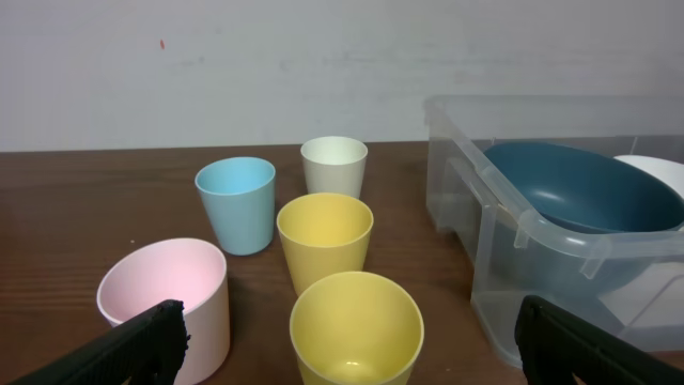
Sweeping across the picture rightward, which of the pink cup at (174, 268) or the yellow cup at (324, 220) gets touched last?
The yellow cup.
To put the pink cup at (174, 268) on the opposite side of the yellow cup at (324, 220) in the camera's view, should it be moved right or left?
Right.
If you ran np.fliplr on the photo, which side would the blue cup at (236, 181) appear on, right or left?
Right.
